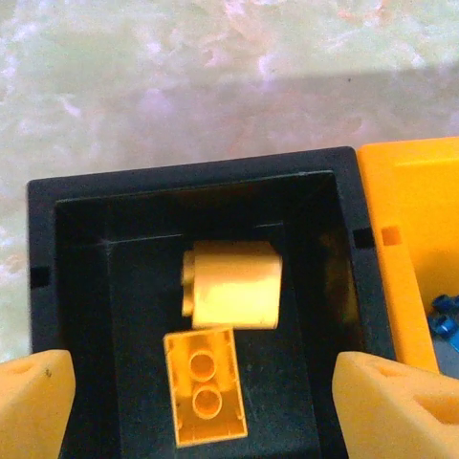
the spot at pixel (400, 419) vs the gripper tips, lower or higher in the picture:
lower
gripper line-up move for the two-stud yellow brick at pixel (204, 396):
right 0.0 cm and down 7.7 cm
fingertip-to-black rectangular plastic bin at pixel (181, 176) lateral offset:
left 0.9 cm
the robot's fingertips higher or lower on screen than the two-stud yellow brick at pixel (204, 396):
higher
